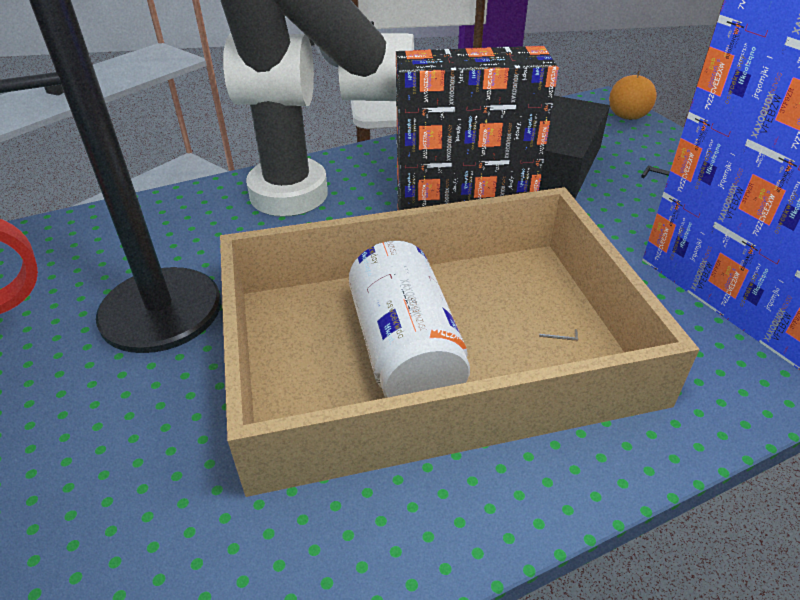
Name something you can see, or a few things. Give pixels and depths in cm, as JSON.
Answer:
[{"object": "jar", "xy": [406, 321], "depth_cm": 52.3}]

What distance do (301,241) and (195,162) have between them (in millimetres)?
1249

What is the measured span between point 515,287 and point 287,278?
249mm

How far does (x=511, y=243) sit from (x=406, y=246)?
0.169 m

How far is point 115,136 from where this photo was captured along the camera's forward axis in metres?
0.527

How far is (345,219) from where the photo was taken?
2.151 ft

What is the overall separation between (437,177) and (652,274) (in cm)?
26.6

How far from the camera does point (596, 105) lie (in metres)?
0.881

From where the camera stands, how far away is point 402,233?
2.213 feet

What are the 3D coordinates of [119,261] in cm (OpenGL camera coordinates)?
(-32.8, 4.5, -72.7)

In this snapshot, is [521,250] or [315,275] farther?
[521,250]

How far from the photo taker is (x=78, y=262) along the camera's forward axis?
72.6 cm

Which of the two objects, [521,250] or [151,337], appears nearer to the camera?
[151,337]

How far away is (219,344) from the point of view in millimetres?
624

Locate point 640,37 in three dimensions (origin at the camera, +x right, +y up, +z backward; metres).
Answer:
(1.320, 1.440, -3.412)

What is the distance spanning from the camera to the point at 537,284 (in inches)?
26.97

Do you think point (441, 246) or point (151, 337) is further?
point (441, 246)

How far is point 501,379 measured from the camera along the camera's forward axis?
48.8cm
